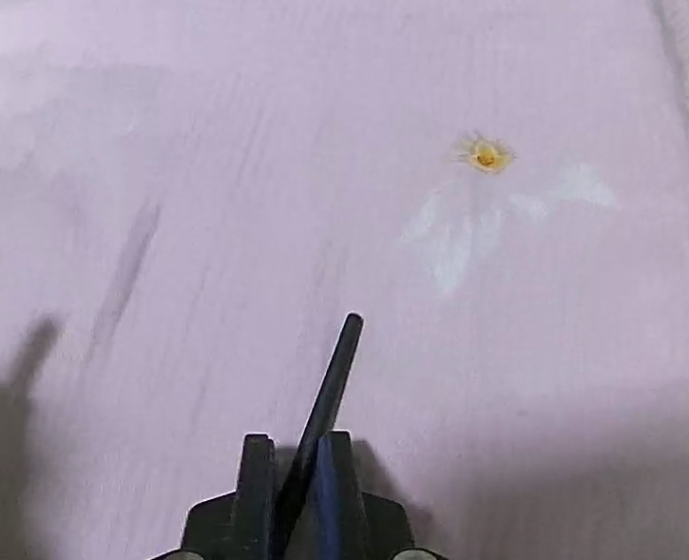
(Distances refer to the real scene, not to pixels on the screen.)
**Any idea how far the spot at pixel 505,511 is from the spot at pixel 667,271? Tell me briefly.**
Around 2.8 inches.

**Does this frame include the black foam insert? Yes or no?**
no

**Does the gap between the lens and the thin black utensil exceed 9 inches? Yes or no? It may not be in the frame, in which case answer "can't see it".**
no

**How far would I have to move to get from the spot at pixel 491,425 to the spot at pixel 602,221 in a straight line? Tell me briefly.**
Estimated: 2.4 inches.

